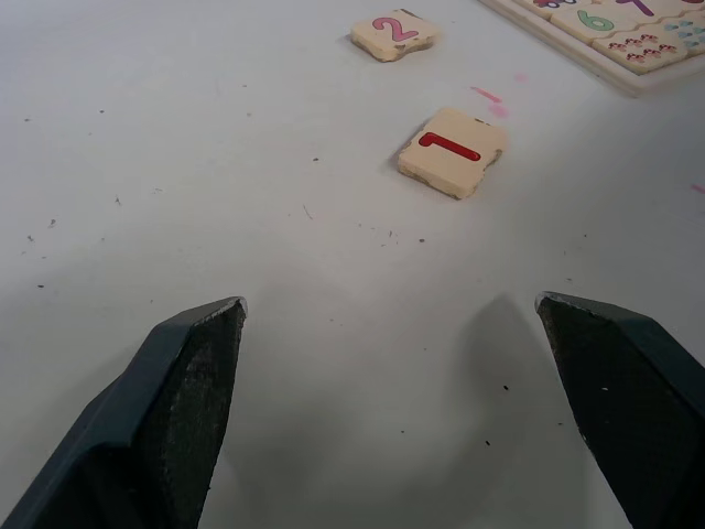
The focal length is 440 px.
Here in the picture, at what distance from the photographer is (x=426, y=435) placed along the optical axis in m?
0.096

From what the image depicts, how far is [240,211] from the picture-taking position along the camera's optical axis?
0.436ft

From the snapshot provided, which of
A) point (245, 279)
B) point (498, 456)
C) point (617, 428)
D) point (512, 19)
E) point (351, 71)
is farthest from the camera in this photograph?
point (512, 19)

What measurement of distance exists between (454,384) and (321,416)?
3.2 centimetres

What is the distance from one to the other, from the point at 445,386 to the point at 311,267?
0.048 meters

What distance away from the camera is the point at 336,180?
0.144 meters

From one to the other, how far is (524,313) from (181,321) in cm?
8.6

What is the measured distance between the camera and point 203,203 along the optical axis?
134 mm

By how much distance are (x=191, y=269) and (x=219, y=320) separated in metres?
0.039

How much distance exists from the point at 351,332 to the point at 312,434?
0.027 m

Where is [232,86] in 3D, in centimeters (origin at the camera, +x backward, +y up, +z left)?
(-17.3, 7.2, 4.9)

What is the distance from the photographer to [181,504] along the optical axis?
0.212ft

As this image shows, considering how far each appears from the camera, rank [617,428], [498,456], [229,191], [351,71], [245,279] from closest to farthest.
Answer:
[617,428] → [498,456] → [245,279] → [229,191] → [351,71]

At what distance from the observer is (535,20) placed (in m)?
0.221

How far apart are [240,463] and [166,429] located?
33mm

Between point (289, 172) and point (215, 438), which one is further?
point (289, 172)

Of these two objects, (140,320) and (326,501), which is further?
(140,320)

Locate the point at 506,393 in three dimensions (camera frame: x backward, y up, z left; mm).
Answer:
(-103, -30, -36)

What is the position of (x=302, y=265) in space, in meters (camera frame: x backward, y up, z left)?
(-0.122, 0.000, 0.014)

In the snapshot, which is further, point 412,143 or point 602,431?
point 412,143

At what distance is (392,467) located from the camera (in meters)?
0.091

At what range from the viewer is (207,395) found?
7.7 centimetres

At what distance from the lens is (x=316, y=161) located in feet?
0.489
